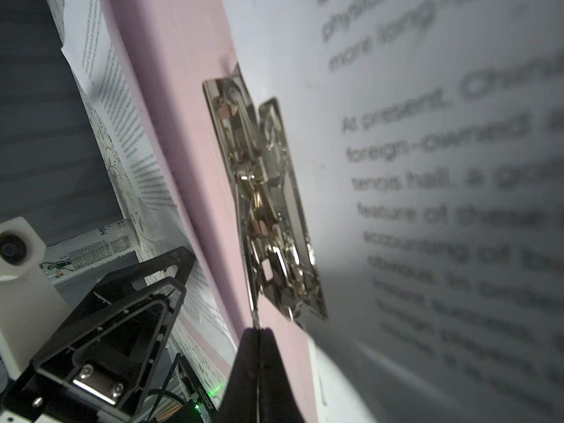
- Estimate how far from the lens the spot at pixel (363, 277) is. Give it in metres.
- about 0.067 m
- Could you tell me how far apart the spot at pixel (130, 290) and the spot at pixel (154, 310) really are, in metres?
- about 0.037 m
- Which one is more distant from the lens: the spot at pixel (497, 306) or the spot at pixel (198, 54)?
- the spot at pixel (198, 54)
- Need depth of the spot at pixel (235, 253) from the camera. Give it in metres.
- about 0.118 m
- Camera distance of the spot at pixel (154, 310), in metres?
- about 0.162 m
